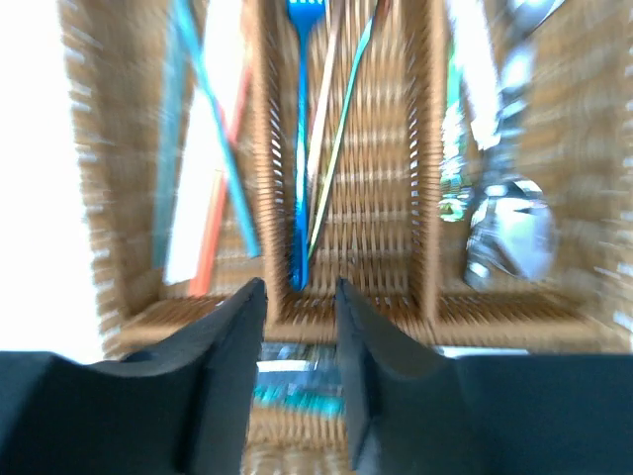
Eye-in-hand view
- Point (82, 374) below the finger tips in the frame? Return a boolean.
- True.
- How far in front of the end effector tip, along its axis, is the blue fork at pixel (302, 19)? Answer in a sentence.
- Depth-wise, along the approach, the blue fork at pixel (302, 19) lies in front of the fingers by 175 mm.
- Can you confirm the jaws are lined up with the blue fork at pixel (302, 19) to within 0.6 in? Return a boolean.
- False
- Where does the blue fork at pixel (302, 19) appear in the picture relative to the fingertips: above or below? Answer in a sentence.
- The blue fork at pixel (302, 19) appears above the fingertips in the picture.
